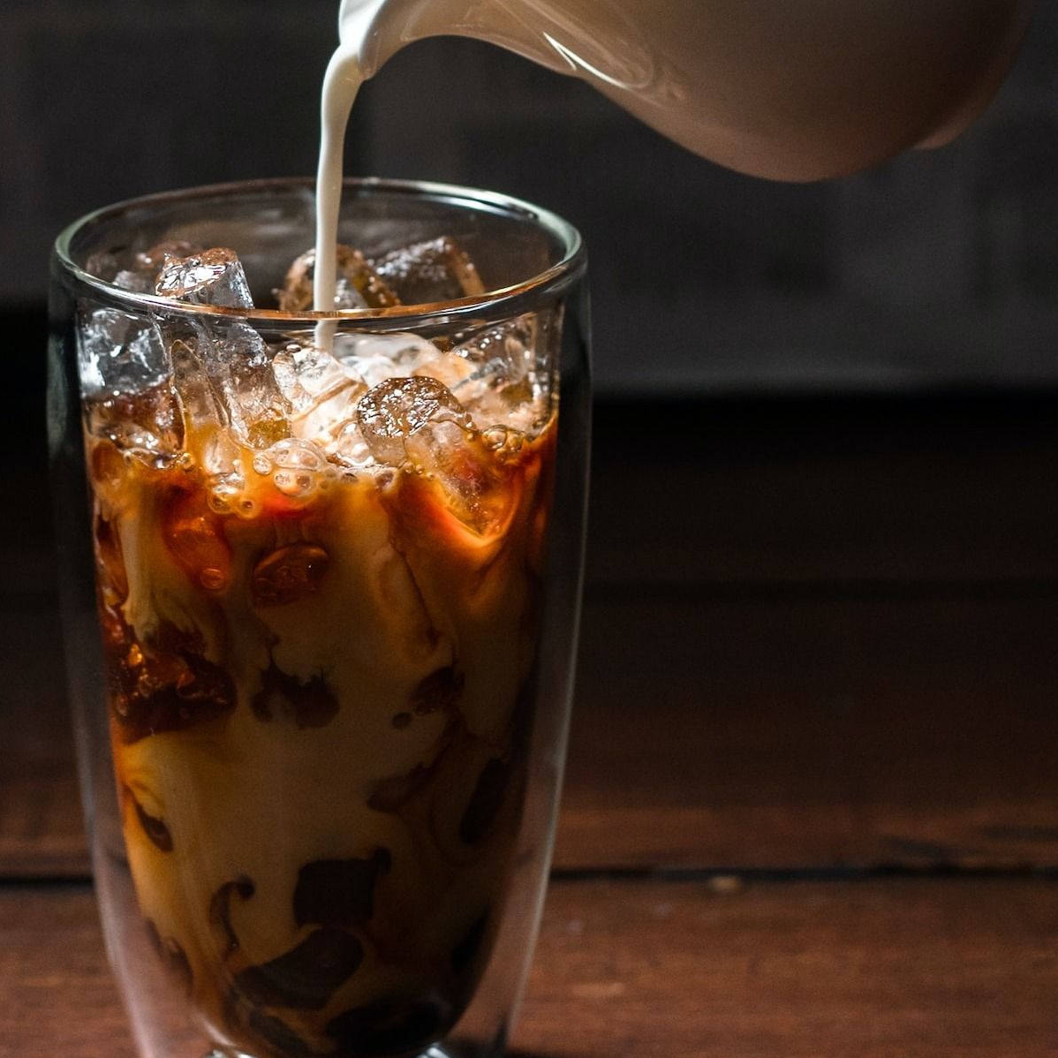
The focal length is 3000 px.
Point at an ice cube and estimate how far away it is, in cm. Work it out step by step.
Position in the image: (222, 351)
Endpoints: (188, 256), (253, 447)
Apparent size = √((253 − 188)² + (447 − 256)²) = 202 px
Physical size ≈ 3.1 cm
Distance = focal length × physical size ÷ apparent size = 3000 × 3.1 ÷ 202 = 46.0 cm
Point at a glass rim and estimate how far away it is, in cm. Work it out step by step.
Position in the image: (366, 314)
Endpoints: (54, 256), (578, 251)
Apparent size = √((578 − 54)² + (256 − 251)²) = 524 px
Physical size ≈ 8.5 cm
Distance = focal length × physical size ÷ apparent size = 3000 × 8.5 ÷ 524 = 48.7 cm
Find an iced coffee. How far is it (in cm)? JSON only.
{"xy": [317, 641], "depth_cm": 47.2}
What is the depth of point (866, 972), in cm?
55.4
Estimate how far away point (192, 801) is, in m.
0.492
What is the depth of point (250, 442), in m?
0.468
